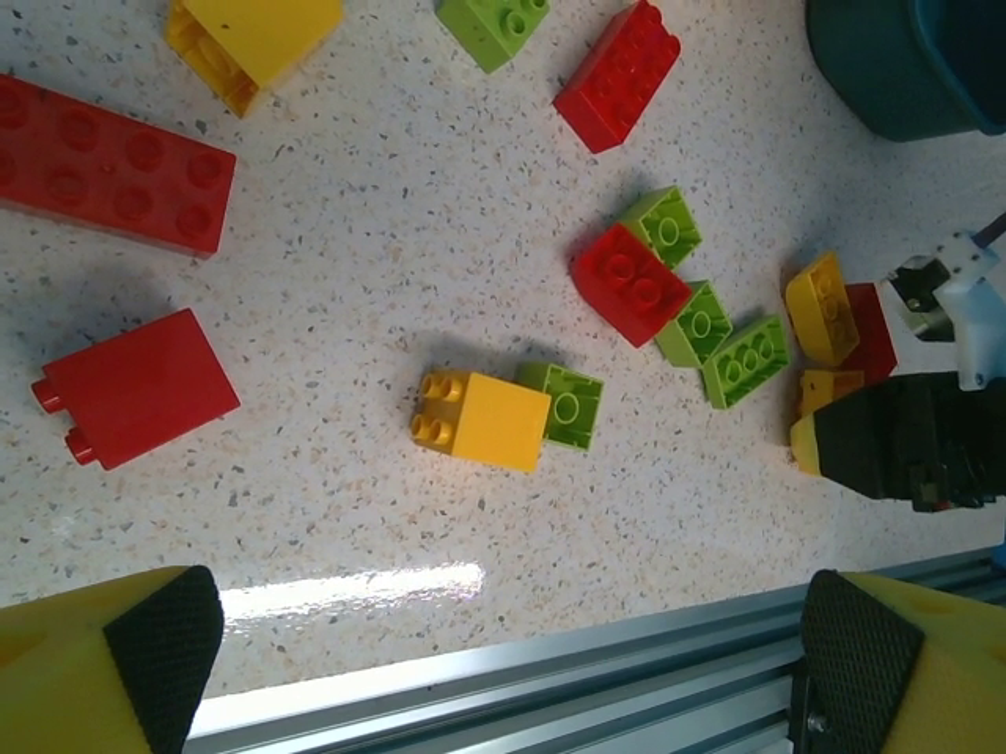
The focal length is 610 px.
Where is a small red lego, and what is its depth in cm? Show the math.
Location: (91, 165)
Edge pixels: (90, 224), (122, 116)
Size in pixels = sqrt((122 - 90)^2 + (224 - 116)^2) = 113 px
True size ≈ 3.2 cm
Depth = focal length * true size / size in pixels = 610 * 3.2 / 113 = 17.3 cm
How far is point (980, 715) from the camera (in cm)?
6.1
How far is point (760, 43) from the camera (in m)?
0.352
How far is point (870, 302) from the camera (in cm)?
38.8
